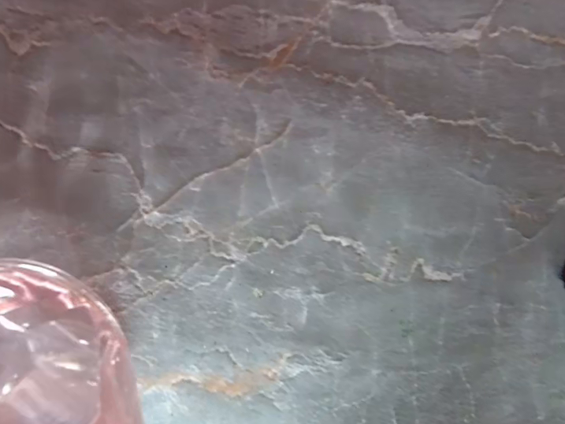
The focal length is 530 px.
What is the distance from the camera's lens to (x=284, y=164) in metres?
0.153

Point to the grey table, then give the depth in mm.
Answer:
(217, 5), 142 mm

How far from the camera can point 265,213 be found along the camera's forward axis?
153 mm

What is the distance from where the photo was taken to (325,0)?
151mm

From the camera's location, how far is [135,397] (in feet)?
0.486

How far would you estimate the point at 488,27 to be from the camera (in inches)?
6.56

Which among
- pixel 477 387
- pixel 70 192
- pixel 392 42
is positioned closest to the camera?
pixel 70 192

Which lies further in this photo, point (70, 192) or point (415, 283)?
point (415, 283)

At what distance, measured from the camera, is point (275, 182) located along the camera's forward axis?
0.503 ft

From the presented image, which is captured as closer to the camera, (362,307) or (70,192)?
(70,192)

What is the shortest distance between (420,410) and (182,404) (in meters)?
0.074

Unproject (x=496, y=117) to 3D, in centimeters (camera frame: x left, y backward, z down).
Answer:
(-5.7, -17.1, -2.5)

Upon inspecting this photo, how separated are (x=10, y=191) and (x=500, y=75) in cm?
13.9

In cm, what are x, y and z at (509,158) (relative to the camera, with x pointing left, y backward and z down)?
(-6.2, -17.4, -1.4)

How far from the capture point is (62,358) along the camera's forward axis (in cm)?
14.0

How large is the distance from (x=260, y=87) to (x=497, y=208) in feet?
0.256

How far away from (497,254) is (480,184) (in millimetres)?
21

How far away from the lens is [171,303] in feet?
0.486
